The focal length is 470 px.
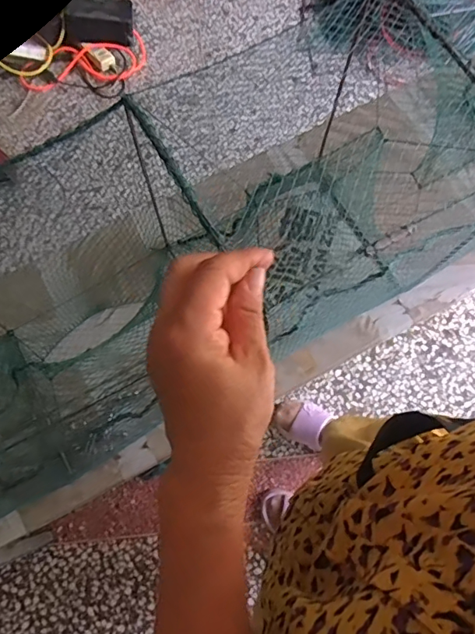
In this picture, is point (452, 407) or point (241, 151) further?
point (241, 151)

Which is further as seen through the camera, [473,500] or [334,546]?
[334,546]

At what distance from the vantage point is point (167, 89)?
1421 mm

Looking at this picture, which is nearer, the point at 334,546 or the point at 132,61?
the point at 334,546

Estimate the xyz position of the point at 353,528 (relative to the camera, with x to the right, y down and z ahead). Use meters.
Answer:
(0.071, 0.129, 0.288)

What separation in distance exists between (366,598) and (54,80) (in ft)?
5.347

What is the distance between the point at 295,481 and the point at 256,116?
1036mm

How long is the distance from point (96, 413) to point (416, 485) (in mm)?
385

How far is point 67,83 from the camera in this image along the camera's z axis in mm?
1448

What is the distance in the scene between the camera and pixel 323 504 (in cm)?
37.3

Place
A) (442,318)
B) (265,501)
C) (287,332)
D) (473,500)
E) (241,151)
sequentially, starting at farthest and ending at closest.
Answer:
1. (241,151)
2. (442,318)
3. (265,501)
4. (287,332)
5. (473,500)

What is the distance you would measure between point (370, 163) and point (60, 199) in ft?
1.339

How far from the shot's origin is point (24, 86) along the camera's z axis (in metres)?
1.466

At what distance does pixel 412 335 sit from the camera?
4.066ft

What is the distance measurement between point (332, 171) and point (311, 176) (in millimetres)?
28

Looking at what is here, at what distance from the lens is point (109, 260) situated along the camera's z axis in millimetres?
597

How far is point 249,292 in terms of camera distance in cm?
25.6

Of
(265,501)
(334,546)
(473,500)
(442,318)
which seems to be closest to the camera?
(473,500)

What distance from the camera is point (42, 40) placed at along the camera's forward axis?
4.728 ft

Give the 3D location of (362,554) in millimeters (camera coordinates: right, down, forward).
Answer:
(73, 138, 274)

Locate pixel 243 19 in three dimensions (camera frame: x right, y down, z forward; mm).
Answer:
(18, -937, 1485)

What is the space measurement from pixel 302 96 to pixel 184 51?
0.402 m

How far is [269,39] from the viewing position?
4.815 ft
